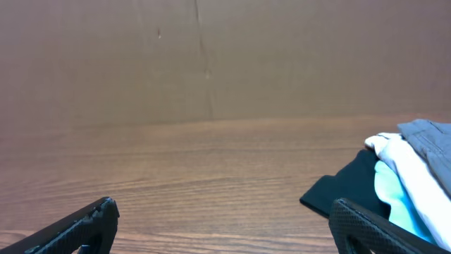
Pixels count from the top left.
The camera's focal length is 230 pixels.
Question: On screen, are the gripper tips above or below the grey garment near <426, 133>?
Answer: below

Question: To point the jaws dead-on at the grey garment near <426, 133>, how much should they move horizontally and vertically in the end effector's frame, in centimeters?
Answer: 29.8 centimeters to the right; 7.8 centimeters down

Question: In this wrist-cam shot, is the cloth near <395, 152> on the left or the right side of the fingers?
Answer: right

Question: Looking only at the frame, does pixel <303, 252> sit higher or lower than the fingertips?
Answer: lower

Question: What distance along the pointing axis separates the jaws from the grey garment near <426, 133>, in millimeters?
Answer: approx. 230 millimeters

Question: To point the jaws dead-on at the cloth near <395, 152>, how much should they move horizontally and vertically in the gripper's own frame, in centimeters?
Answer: 26.0 centimeters to the right; 10.7 centimeters down

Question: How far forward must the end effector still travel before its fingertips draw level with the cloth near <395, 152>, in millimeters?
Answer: approx. 227 millimeters

